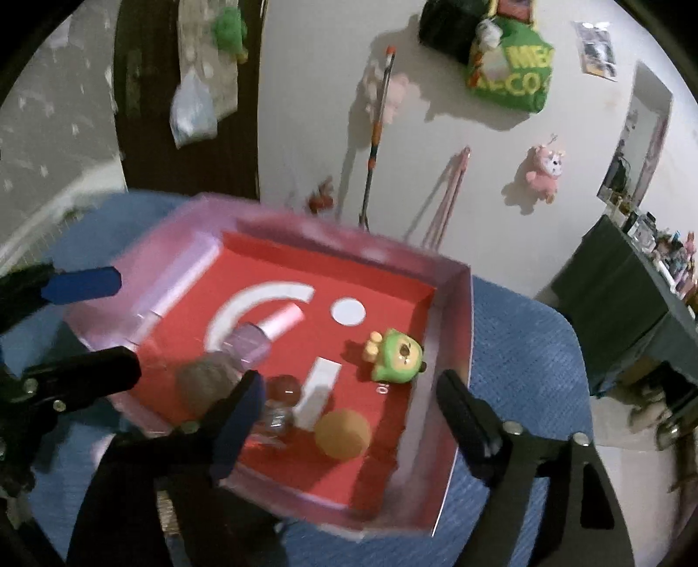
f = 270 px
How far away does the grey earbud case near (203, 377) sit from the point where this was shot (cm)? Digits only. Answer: 17.9
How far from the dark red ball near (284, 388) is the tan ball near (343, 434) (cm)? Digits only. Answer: 5.3
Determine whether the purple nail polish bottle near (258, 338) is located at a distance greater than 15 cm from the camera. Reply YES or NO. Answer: YES
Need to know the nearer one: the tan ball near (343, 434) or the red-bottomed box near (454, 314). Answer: tan ball
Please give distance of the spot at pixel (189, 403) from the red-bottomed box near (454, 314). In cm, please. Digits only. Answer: 23.2
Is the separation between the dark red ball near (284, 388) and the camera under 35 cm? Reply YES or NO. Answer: YES
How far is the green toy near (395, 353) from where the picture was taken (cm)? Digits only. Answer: 19.4
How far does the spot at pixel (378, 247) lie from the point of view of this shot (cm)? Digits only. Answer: 25.3
